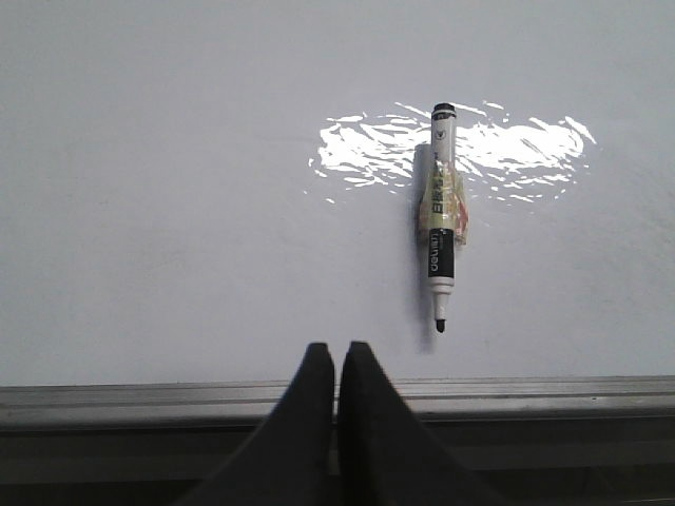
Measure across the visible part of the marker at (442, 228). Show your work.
Real span ≈ 12.2 cm
Endpoints: (437, 104), (446, 304)
Span in the image = √((446 - 437)² + (304 - 104)²) = 200 px
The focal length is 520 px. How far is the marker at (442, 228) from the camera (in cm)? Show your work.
Depth = focal length · real span / span in the image = 520 · 12.2 / 200 = 31.7 cm
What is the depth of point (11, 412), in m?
0.259
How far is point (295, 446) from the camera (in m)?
0.074
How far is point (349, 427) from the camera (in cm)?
8.9
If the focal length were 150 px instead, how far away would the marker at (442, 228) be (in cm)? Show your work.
Depth = focal length · real span / span in the image = 150 · 12.2 / 200 = 9.2 cm
